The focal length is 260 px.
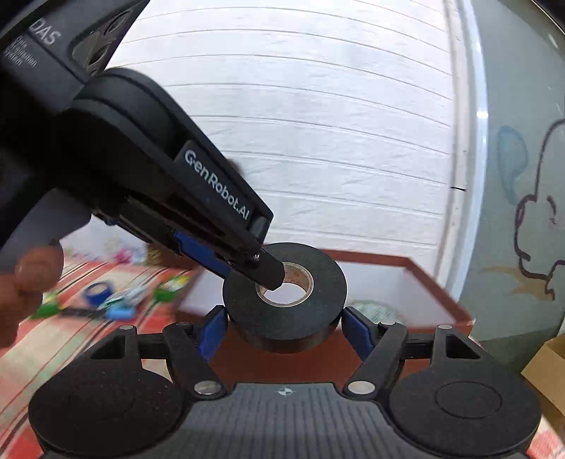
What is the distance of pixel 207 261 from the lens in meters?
0.17

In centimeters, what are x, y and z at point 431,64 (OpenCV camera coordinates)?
(35.4, -44.7, 45.0)

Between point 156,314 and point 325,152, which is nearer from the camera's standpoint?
point 156,314

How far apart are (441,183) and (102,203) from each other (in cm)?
63.8

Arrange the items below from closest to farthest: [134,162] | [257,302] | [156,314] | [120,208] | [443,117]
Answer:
[134,162] → [120,208] → [257,302] → [156,314] → [443,117]

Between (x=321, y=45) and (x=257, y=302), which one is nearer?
(x=257, y=302)

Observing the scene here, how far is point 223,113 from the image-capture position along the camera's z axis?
18.95 inches

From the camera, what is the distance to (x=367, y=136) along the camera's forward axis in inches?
19.71

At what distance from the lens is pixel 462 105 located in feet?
1.51

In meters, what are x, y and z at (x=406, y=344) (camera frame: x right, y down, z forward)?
(0.043, 0.035, 0.083)

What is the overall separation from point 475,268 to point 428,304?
423mm

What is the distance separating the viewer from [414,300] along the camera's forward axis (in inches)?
12.68

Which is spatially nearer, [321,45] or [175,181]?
[175,181]

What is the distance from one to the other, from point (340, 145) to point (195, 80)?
0.35 m

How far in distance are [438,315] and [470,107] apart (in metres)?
0.54

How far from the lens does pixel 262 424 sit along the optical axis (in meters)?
0.04

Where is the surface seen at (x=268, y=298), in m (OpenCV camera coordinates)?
(-0.009, 0.026, 0.134)

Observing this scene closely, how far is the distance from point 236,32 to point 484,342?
3.631 ft

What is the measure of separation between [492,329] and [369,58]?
33.39 inches

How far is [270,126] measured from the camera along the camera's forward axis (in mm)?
492

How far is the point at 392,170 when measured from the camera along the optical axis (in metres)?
0.52

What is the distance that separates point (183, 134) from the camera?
68mm

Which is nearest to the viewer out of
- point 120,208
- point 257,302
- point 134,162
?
point 134,162
